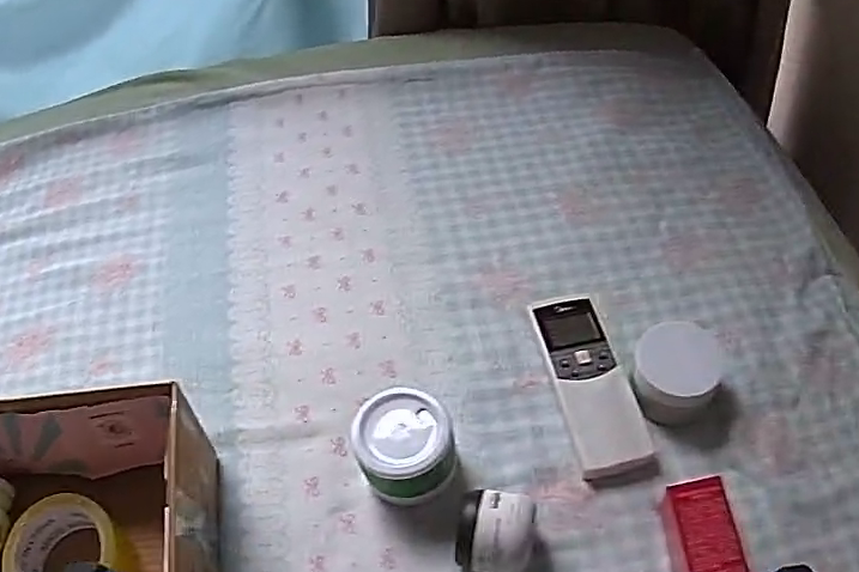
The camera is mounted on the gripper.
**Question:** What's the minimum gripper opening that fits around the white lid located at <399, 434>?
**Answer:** 0.067 m

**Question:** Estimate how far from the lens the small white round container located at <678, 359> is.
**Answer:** 0.522 m

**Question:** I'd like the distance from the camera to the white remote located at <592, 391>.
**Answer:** 0.537 m

